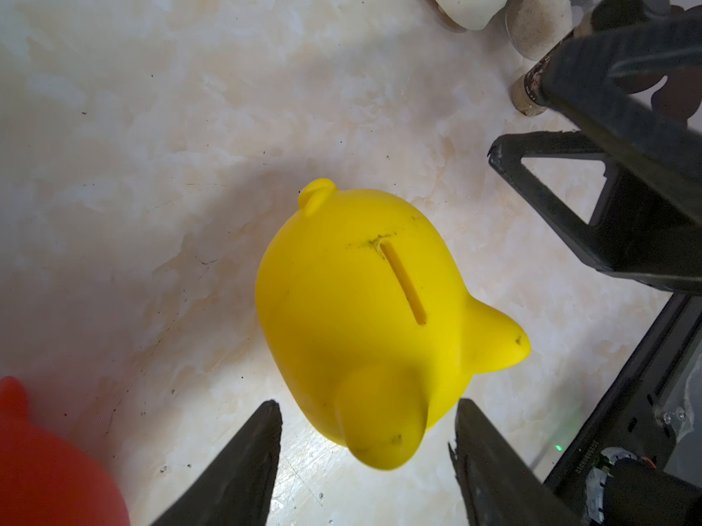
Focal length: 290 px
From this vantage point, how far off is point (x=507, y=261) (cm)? 25.5
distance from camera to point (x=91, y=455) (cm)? 15.7
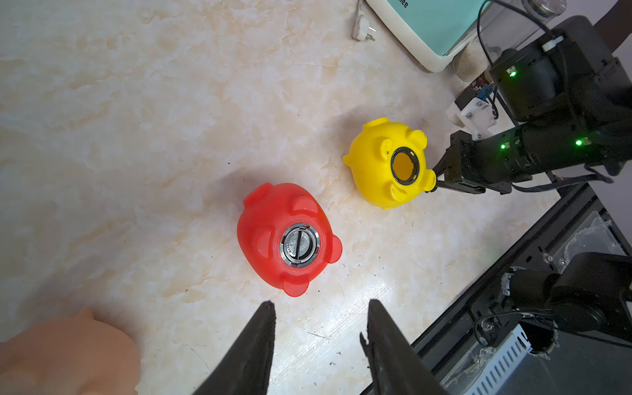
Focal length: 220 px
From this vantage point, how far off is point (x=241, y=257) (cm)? 30.5
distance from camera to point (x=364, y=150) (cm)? 29.2
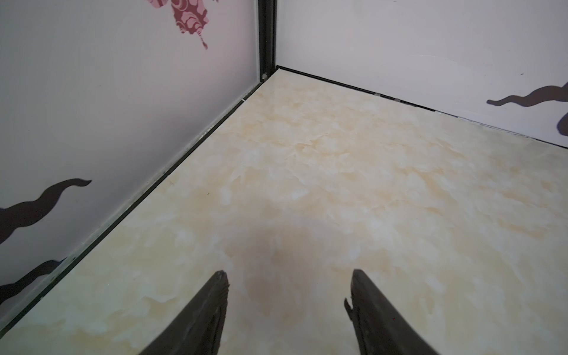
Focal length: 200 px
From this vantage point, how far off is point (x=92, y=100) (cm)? 19.9
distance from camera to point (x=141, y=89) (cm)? 23.9
